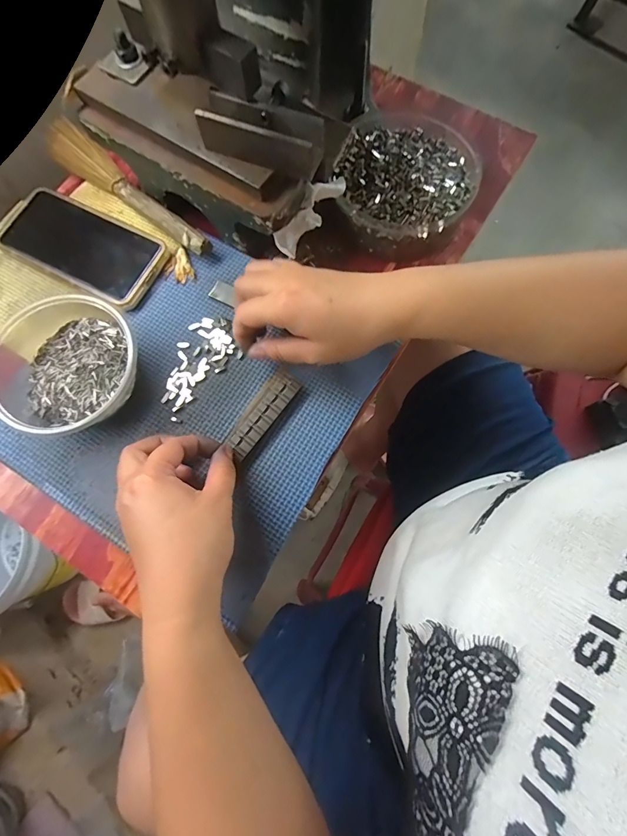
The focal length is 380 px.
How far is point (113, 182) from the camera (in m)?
0.36
